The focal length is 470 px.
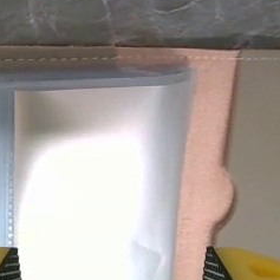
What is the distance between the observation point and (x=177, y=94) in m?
0.140

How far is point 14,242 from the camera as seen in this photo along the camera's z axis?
12.8cm

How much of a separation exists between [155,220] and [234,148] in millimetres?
41

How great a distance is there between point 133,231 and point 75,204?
0.076 feet

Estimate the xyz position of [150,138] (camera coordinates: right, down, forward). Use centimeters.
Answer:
(0.3, -0.1, 13.7)

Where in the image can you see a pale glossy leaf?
[86,226]

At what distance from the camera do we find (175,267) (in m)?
0.172

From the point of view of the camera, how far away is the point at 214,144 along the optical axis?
0.163m

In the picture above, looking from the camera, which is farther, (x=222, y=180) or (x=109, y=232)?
(x=222, y=180)

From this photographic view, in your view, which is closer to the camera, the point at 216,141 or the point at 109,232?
the point at 109,232

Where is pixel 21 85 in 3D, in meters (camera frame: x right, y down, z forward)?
(-0.031, -0.014, 0.118)

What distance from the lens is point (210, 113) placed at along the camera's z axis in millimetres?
157

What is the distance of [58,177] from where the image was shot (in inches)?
4.97

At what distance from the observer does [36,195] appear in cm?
12.5

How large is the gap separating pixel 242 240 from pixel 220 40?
0.078 m

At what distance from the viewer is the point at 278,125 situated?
0.174 m

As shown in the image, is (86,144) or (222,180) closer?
(86,144)

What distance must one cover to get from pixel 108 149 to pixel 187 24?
1.86 inches
